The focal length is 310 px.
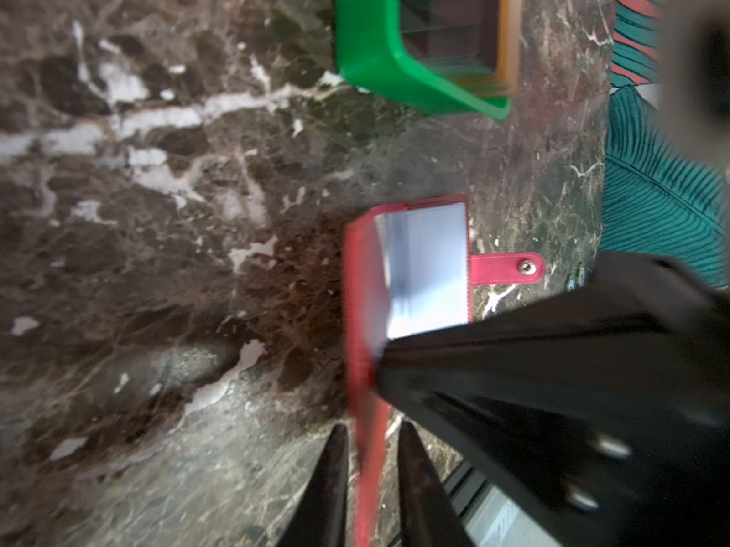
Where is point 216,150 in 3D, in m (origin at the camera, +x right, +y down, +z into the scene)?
(-0.050, -0.039, 0.104)

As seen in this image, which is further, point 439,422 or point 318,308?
point 318,308

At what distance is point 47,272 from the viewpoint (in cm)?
8.0

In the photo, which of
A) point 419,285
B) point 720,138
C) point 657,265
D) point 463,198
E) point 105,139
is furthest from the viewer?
point 463,198

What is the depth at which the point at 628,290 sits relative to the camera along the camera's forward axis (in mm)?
91

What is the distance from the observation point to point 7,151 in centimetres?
7.3

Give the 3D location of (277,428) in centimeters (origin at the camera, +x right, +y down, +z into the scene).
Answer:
(-3.7, 6.0, 13.1)

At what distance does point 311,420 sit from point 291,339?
3.9 cm

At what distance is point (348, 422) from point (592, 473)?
10.6 cm

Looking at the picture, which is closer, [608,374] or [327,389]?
[608,374]

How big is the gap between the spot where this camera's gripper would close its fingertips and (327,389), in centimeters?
5.5

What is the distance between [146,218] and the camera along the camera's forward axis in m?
0.093

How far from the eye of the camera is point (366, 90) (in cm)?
14.4

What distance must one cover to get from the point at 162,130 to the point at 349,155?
0.074 meters

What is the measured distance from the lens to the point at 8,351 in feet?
0.254

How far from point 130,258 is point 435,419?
105 mm

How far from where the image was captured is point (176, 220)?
9.8 cm

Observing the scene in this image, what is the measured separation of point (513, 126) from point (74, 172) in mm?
284

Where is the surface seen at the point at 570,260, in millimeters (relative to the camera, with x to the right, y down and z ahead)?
(283, -17, 417)

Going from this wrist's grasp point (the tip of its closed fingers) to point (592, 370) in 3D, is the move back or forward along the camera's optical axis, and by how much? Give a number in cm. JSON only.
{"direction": "back", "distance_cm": 2.2}

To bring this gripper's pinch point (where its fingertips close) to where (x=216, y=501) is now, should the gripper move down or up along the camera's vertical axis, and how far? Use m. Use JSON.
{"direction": "down", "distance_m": 0.031}

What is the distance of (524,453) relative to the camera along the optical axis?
0.100 metres

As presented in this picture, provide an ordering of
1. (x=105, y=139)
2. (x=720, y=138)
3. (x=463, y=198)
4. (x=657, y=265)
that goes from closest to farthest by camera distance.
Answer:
1. (x=720, y=138)
2. (x=105, y=139)
3. (x=657, y=265)
4. (x=463, y=198)

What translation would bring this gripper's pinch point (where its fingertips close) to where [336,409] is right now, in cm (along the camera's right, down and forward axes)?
(-1.5, 1.4, 5.6)

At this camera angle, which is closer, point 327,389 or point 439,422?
point 439,422

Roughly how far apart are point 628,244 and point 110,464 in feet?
2.443

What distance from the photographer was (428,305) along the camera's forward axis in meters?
0.178
